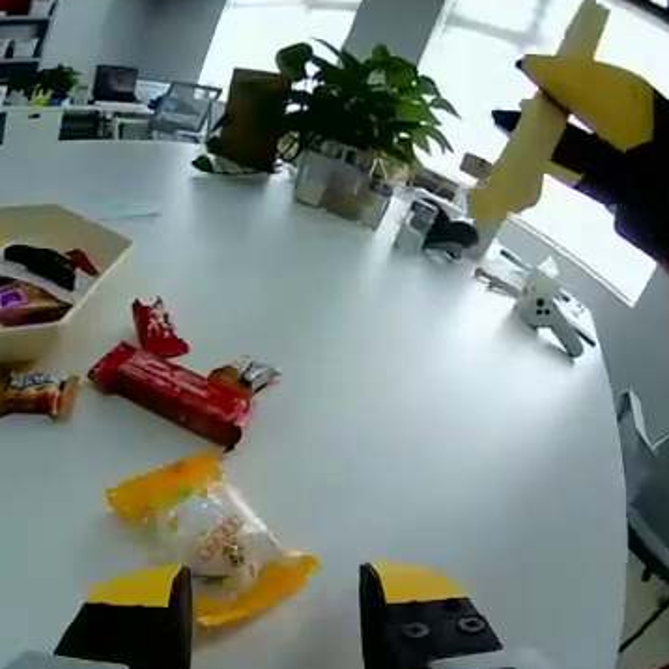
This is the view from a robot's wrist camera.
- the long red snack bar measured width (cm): 2.7
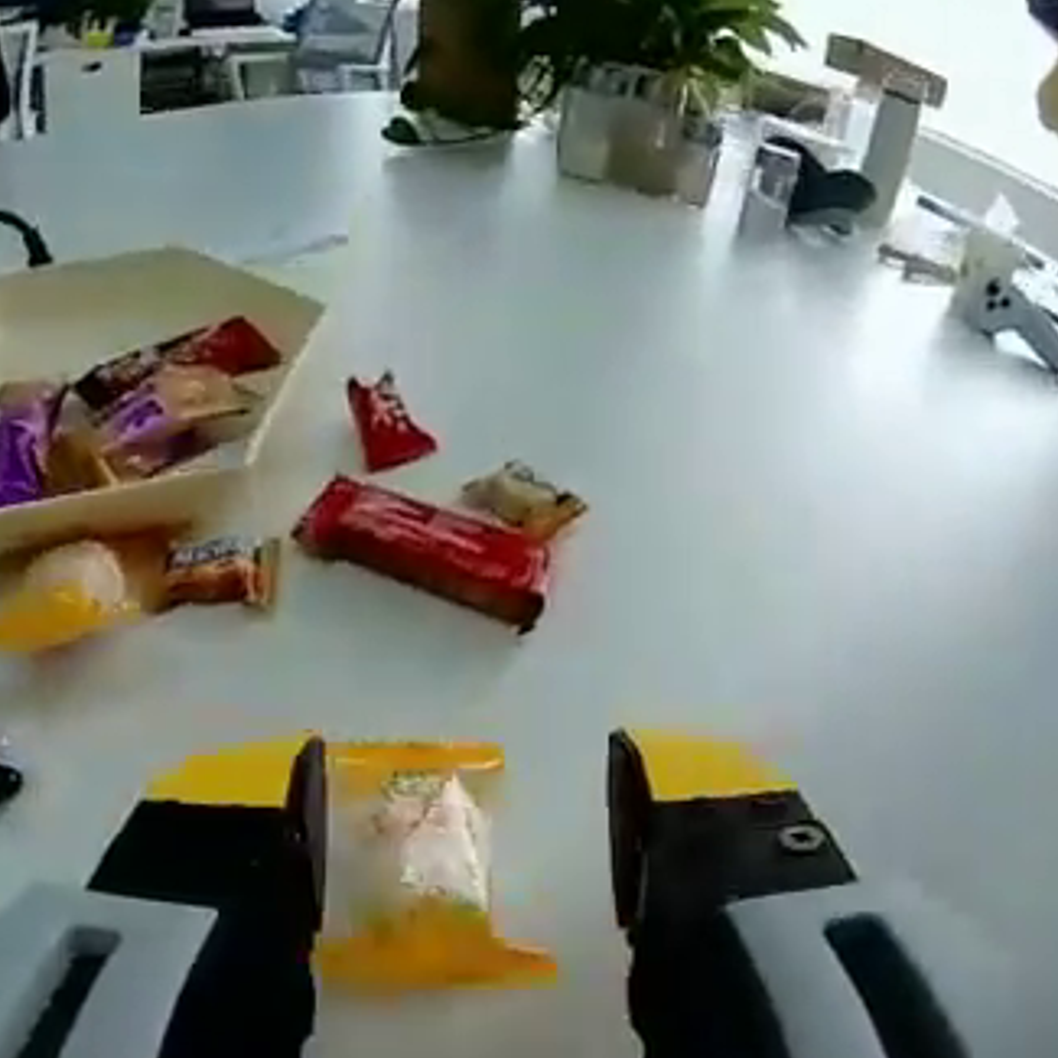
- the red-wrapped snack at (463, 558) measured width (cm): 2.7
